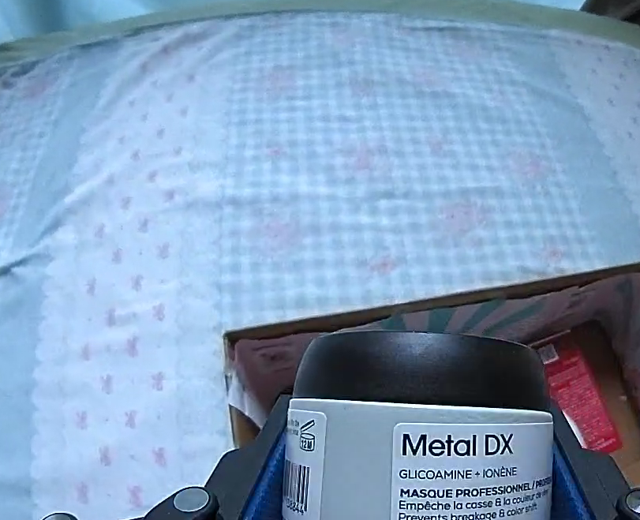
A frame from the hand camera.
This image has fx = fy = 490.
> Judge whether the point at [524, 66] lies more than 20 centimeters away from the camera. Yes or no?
yes
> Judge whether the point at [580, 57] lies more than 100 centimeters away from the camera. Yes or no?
no
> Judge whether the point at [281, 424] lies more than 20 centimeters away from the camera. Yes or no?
no
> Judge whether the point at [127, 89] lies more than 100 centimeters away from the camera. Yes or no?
no
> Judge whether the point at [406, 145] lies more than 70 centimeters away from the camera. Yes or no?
no
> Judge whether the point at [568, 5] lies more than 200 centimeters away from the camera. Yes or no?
no
